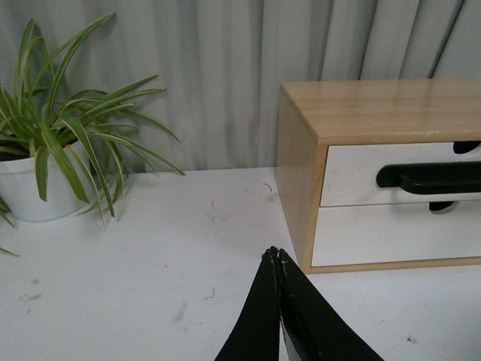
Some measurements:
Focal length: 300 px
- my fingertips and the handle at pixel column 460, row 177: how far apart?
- 32.0 cm
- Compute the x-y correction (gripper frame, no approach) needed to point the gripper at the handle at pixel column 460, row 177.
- 23.0 cm right, 8.5 cm down
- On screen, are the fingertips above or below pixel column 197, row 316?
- above
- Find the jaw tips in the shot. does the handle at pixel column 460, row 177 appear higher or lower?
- higher
